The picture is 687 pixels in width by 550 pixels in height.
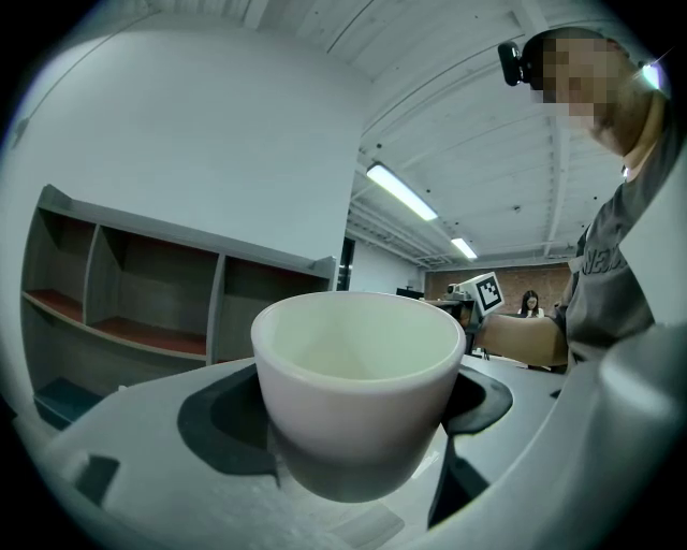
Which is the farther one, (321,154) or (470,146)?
(470,146)

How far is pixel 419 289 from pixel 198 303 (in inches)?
227.10

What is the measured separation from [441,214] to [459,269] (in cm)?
271.2

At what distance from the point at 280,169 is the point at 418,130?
5.389 ft

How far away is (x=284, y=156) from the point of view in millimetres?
483

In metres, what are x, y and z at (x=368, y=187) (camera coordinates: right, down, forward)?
(0.317, -1.247, 2.133)

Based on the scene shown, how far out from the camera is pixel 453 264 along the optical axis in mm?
4662

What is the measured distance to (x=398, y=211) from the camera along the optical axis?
9.290ft

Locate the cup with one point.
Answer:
(360, 370)

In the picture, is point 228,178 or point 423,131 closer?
point 228,178

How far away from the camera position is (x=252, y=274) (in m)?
0.415

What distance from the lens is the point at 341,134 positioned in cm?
62.9

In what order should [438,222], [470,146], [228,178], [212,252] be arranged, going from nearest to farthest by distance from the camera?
[212,252] → [228,178] → [470,146] → [438,222]

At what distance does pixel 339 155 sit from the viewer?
24.25 inches

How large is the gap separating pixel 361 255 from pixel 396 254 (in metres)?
1.320

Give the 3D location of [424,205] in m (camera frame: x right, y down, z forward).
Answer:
(0.995, -0.883, 1.858)

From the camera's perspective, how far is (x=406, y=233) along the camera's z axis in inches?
131.97

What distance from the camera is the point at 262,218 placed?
1.454 feet
